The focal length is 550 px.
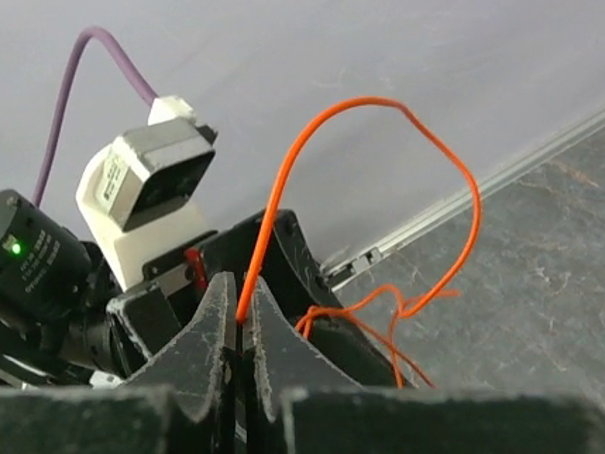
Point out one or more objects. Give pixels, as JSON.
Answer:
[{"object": "cable", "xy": [454, 158]}]

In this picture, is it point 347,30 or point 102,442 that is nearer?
point 102,442

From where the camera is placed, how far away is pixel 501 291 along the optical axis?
59.9 cm

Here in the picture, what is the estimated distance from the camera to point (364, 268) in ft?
2.375

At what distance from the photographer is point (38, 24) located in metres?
0.505

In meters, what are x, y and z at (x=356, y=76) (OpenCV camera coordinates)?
(0.059, -0.169, 0.627)

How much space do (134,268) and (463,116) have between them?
556 mm

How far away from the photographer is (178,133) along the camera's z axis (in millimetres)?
234

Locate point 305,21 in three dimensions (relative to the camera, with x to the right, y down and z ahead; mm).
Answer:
(2, -213, 573)

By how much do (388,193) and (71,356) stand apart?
0.527m

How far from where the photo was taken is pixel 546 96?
70.8 cm

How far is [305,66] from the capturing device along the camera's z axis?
23.84 inches

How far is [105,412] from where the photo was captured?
33 mm

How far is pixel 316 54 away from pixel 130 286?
43.3cm

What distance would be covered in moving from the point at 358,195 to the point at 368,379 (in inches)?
19.42

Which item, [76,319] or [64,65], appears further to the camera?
[64,65]

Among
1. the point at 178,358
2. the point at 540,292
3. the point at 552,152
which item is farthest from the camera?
the point at 552,152

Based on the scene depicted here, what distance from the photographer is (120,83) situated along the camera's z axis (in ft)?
1.843
